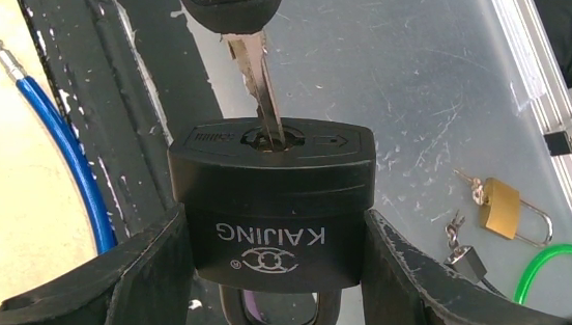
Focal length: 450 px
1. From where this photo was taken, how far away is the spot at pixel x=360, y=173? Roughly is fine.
12cm
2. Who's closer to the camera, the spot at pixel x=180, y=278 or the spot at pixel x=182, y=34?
the spot at pixel x=180, y=278
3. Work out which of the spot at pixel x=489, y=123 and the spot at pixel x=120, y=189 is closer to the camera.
the spot at pixel x=120, y=189
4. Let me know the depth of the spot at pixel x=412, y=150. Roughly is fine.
45cm
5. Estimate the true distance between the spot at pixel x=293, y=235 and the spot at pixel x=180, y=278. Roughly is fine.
3cm
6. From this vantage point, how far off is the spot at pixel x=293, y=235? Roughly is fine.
12cm
